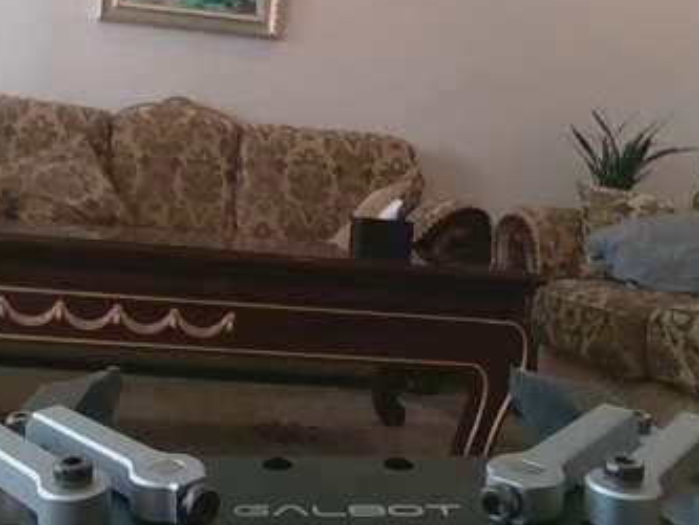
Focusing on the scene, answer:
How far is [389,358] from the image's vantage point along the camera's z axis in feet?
5.373

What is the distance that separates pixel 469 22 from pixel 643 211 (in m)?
1.584

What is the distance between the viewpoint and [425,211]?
2818 millimetres

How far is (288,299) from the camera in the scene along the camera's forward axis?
157.6 cm

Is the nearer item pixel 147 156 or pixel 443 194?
pixel 147 156

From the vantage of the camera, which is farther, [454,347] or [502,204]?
[502,204]

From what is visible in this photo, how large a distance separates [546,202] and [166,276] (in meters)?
2.656

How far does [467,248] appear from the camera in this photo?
2.818 meters

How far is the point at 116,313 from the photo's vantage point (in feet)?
4.984

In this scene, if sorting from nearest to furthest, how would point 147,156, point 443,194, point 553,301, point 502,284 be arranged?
point 502,284, point 553,301, point 147,156, point 443,194

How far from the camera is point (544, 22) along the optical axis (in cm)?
379.6

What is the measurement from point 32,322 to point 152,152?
1.788m

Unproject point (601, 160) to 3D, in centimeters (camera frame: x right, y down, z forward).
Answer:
(110.7, -45.6, 369.9)

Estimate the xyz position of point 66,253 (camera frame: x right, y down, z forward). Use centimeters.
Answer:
(-52.1, -1.7, 147.3)

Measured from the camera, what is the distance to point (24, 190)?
2849 millimetres

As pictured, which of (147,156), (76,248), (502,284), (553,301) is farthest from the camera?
(147,156)

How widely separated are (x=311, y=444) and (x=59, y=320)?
0.802 meters

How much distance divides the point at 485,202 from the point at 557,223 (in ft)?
4.008

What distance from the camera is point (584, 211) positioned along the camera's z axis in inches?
99.75

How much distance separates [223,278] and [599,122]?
2.687m

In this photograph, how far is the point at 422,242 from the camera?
2.781 m

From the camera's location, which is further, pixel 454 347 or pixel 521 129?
pixel 521 129

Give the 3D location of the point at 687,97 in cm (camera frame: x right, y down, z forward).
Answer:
(159.3, -78.6, 396.1)
